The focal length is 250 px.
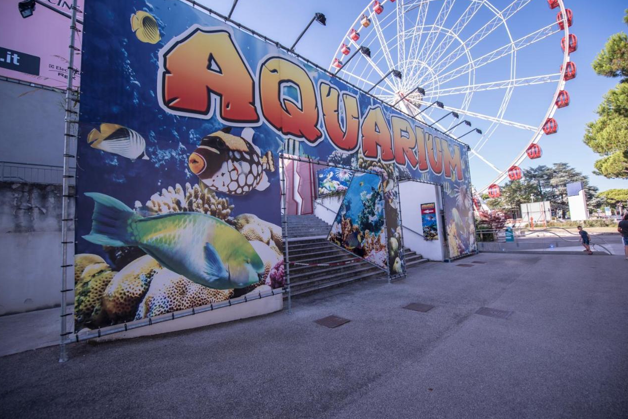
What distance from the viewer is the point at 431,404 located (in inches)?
94.0

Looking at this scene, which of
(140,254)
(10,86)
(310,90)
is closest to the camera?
(140,254)

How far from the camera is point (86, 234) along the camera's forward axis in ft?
12.3

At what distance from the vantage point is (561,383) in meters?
2.61

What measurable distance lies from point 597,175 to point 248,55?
32664 millimetres

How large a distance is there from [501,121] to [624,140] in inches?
296

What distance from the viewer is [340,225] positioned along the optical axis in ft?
35.1

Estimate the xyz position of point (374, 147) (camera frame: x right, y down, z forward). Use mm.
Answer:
(2080, -2134, 8457)

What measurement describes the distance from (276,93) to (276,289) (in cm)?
470

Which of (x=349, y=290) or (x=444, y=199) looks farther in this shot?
(x=444, y=199)

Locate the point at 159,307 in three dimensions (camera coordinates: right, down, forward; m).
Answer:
(-2.68, 1.70, 4.27)

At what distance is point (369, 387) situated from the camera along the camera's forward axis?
2.70m

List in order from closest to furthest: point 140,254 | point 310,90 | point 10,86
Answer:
point 140,254
point 310,90
point 10,86

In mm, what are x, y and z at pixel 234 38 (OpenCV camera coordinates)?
(-1791, -3877, 5519)

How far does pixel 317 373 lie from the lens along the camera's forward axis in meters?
3.03

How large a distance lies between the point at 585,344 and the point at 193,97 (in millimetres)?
7572

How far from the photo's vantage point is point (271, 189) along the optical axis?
5.71 meters

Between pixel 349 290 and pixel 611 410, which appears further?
pixel 349 290

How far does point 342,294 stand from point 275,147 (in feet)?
14.4

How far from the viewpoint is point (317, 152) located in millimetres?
6744

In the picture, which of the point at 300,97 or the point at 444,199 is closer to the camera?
the point at 300,97

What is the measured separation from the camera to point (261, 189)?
5.57 m

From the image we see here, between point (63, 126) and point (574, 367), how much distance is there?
15053 millimetres
